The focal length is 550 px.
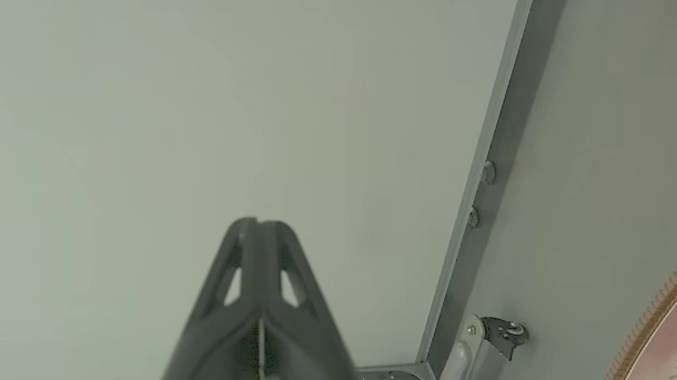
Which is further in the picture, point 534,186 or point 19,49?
point 534,186

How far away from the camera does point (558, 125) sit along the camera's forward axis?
0.783 metres

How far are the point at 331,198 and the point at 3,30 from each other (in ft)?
1.611

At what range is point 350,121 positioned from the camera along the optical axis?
758 millimetres

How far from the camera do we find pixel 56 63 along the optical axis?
2.011 feet

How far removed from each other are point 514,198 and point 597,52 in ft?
0.830

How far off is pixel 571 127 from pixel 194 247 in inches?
21.29

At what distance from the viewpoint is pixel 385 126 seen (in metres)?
0.777

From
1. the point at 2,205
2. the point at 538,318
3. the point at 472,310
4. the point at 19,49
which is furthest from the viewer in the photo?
the point at 472,310

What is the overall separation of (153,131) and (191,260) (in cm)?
22.5

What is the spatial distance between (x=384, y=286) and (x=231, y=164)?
355mm

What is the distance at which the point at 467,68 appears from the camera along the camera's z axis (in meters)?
0.759

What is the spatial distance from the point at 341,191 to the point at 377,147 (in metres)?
0.084

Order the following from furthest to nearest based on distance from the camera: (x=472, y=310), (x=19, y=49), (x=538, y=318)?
(x=472, y=310) → (x=538, y=318) → (x=19, y=49)

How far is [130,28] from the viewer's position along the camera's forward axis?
2.032 ft

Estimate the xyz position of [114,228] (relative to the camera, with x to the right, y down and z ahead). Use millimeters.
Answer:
(-323, 57, 751)

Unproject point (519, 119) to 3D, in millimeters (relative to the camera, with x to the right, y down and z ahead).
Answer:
(266, -106, 871)

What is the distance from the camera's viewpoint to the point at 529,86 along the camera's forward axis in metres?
0.843

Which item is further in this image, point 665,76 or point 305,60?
point 305,60

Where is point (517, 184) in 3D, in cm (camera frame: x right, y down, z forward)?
(26.5, -0.8, 88.1)

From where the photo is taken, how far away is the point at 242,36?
0.660 m

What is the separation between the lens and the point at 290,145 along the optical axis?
2.481 ft

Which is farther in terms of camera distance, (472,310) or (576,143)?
(472,310)
